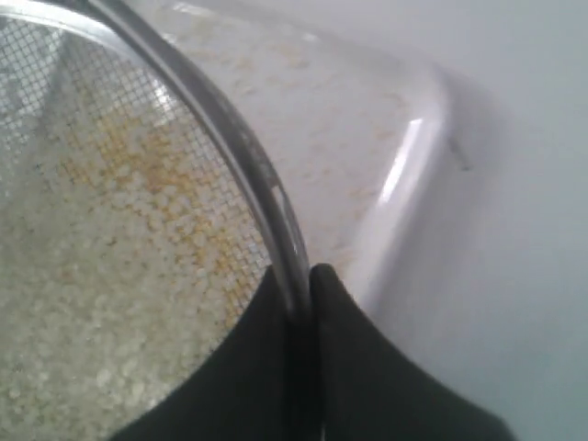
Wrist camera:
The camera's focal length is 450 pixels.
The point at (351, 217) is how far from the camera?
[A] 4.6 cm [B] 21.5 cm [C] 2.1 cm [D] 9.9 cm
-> B
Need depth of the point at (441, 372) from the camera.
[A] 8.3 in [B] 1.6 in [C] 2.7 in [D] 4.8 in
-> A
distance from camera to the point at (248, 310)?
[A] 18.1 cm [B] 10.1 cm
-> B
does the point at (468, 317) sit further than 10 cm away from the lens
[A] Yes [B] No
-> A
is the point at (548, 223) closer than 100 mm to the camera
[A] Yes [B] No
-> B
